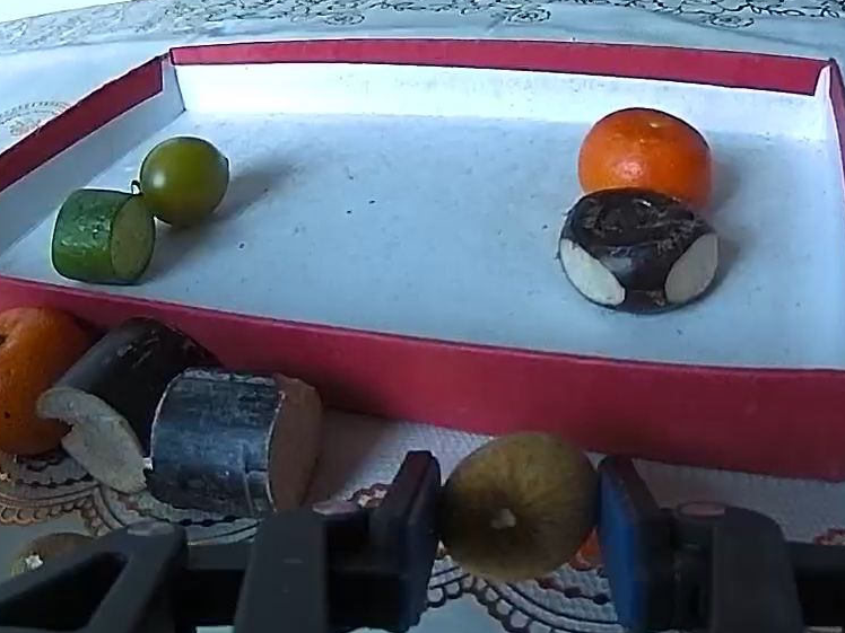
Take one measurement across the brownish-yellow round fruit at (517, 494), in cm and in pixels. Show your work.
Real size ≈ 2.5 cm
Edges: (517, 433), (517, 582)
Size in the image = 582 − 433 = 149 px
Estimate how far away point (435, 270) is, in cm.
26.5
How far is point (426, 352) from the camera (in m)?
0.185
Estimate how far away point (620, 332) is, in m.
0.232
